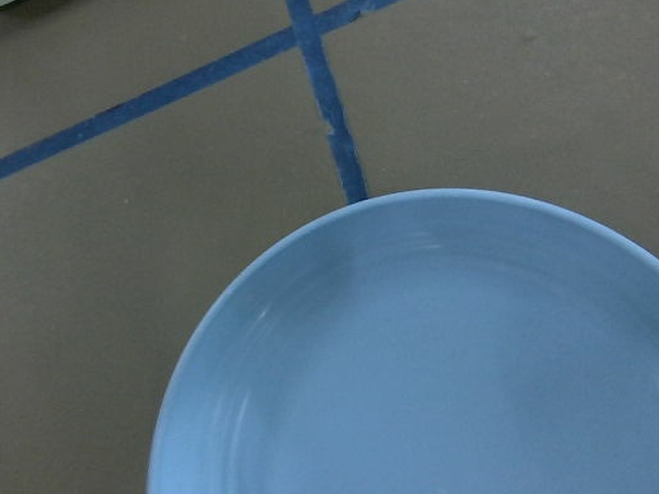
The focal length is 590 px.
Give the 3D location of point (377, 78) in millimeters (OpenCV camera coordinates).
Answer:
(19, -66, 233)

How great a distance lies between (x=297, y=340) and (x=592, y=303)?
0.338ft

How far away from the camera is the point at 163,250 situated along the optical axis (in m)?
0.251

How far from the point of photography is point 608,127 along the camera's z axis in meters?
0.203

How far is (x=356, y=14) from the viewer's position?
0.788ft

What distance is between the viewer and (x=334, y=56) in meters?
0.240

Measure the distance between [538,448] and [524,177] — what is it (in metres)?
0.094

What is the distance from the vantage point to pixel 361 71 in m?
0.236

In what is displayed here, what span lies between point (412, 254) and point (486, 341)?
40 millimetres

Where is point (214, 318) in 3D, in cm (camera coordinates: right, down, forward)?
(-4.1, 2.6, 21.1)

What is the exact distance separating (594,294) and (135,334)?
0.179 meters

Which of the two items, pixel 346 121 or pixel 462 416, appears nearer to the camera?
pixel 462 416

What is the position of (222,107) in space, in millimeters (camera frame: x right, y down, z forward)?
(-45, -59, 253)

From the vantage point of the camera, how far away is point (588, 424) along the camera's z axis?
18.6 centimetres

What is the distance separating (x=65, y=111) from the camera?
278 millimetres

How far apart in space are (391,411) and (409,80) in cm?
12.5

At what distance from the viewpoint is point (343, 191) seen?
23.0 centimetres

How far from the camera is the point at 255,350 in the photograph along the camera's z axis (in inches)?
8.57

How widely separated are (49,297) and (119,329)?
0.129 ft

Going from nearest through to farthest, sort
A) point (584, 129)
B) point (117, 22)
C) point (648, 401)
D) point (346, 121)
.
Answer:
1. point (648, 401)
2. point (584, 129)
3. point (346, 121)
4. point (117, 22)

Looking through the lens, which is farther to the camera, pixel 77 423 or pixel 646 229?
pixel 77 423

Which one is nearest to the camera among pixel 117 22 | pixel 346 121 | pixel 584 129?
pixel 584 129

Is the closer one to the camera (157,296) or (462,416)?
(462,416)
